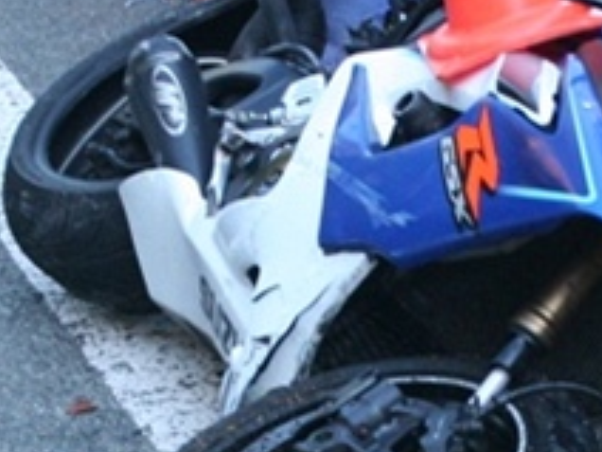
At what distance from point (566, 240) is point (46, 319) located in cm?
131

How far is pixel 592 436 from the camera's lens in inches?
146

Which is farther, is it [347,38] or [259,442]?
[347,38]

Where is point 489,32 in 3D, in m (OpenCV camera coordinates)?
(0.33, -0.33, 4.08)

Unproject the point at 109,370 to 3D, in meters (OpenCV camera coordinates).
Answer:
(-0.37, 0.28, 4.57)

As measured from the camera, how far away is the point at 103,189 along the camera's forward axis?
4821mm

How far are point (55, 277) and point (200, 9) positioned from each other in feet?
3.08

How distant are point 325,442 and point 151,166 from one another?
1.53 m

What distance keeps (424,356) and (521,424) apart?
0.35 meters

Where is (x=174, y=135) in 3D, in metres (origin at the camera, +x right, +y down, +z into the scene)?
(-0.25, -0.18, 4.68)

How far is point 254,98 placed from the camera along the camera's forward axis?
484 centimetres

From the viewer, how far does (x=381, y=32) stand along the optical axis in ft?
16.4

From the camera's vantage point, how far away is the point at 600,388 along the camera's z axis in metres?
4.01

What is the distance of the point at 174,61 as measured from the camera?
485 centimetres

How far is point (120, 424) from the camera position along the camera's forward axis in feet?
14.1

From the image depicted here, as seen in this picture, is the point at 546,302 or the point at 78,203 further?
the point at 78,203

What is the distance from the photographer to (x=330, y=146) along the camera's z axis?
4.04 metres

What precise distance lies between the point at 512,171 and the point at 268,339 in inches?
25.2

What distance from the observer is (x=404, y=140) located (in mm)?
4094

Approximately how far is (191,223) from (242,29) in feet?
3.84
